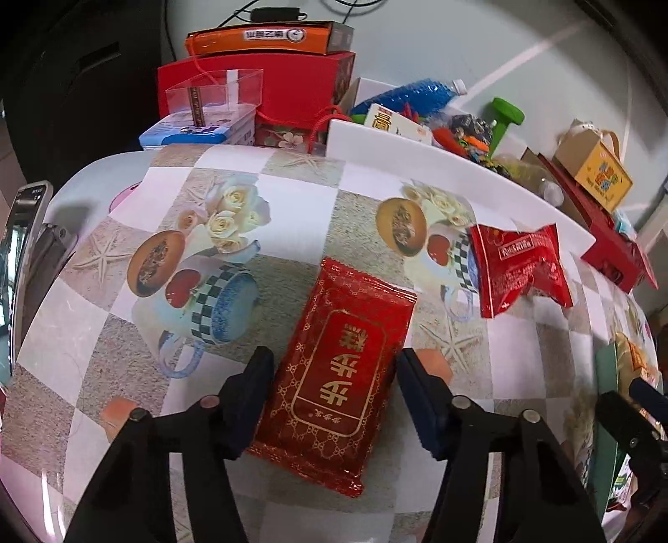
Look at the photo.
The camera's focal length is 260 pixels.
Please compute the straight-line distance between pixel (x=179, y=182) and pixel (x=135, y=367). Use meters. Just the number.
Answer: 0.144
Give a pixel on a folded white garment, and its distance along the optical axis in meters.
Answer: not in frame
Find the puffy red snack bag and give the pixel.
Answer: (x=522, y=267)
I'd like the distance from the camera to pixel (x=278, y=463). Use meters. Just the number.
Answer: 0.091
